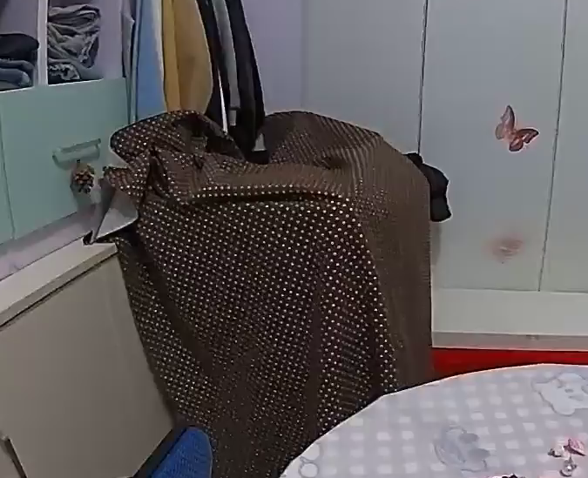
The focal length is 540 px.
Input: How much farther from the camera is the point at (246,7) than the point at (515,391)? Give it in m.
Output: 0.929
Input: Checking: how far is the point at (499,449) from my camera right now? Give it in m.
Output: 0.438
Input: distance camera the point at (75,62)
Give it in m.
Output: 0.987
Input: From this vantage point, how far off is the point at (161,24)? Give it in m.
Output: 1.069
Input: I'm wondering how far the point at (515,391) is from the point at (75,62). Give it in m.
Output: 0.983
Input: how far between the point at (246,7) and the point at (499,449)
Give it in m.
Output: 1.371
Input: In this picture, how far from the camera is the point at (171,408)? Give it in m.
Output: 1.109
